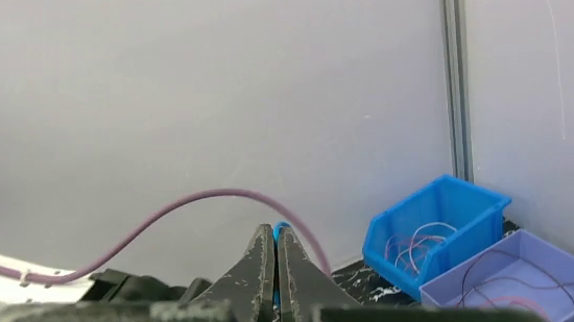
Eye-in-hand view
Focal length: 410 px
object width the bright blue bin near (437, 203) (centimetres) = 16.3
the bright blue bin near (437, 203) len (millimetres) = 257
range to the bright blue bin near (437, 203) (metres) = 0.853
